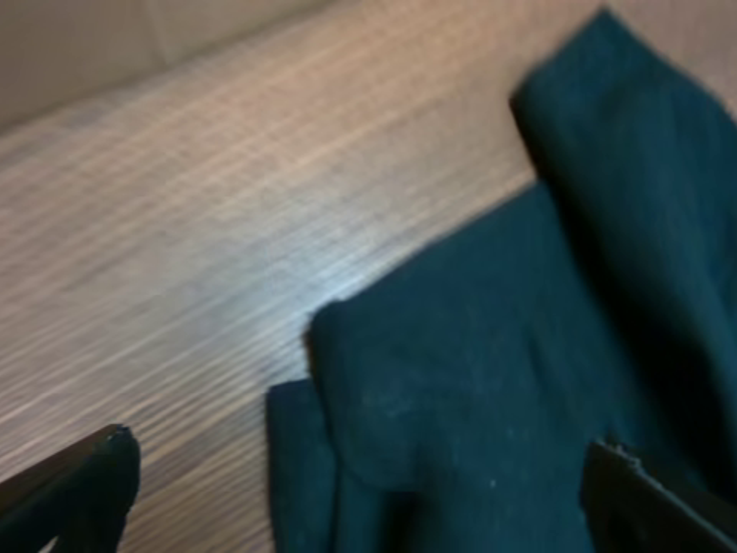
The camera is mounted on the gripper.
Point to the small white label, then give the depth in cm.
I'd need a view that shows the small white label, and this one doesn't.

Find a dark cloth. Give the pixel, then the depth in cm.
(547, 354), 23.2 cm

